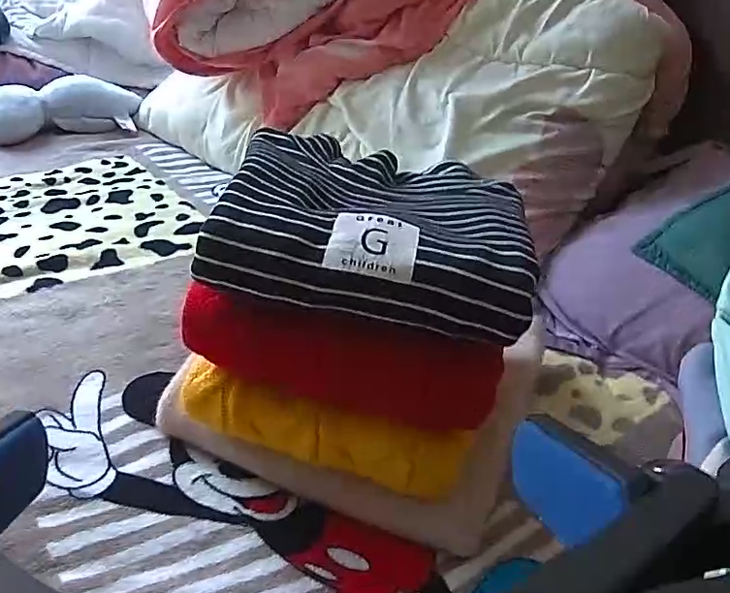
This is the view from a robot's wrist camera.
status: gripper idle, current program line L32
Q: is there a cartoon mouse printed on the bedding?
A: yes, there's a cartoon mouse printed on it.
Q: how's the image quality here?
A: a bit soft and grainy
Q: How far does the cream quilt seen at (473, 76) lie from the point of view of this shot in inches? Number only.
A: 29.7
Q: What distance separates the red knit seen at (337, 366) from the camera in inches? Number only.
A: 15.9
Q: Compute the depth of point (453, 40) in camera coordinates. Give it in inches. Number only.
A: 30.9
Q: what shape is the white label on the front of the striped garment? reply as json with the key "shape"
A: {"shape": "rectangle"}
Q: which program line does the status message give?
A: the status message gives program line L32.
